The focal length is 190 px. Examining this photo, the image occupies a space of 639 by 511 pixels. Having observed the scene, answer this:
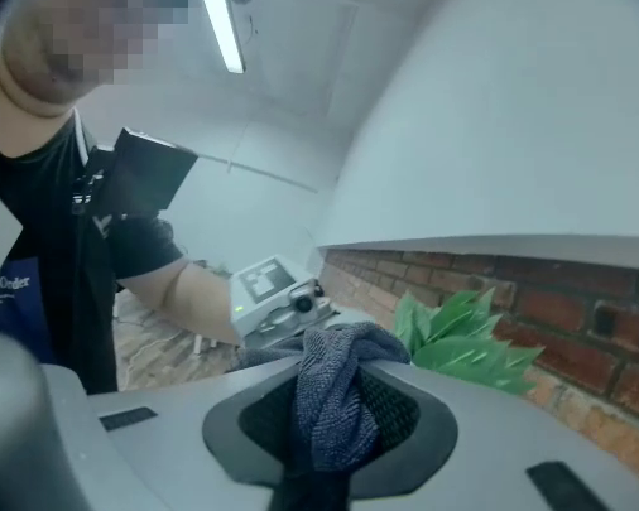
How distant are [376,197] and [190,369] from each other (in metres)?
2.407

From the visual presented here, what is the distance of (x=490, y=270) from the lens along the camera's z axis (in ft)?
0.973

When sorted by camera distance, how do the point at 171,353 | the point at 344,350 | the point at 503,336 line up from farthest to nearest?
the point at 171,353 > the point at 503,336 > the point at 344,350

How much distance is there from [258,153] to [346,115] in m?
1.287

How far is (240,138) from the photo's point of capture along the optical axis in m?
2.413

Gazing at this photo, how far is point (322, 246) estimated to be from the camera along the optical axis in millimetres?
1864

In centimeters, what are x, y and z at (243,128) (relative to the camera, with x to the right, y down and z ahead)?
(-111.3, -183.6, 240.9)

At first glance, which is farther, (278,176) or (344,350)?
(278,176)

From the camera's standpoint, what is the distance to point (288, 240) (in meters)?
2.512

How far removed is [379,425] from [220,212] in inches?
110.44

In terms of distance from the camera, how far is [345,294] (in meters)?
1.163

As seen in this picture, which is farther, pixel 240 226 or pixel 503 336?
pixel 240 226

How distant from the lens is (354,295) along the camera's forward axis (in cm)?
100.8

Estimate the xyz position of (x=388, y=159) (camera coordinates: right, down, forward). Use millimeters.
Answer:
(274, -393, 706)

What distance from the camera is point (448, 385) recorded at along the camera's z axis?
0.057m

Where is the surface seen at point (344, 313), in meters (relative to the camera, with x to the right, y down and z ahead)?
(0.027, 0.065, 0.207)

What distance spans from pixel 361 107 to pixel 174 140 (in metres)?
2.744

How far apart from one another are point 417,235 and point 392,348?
31.9 cm

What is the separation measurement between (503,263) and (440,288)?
17.4 cm

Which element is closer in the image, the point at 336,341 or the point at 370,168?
the point at 336,341

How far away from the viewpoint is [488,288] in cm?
29.1

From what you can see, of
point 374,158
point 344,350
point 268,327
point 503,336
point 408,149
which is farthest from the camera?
point 374,158

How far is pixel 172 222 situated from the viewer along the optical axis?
236.6cm
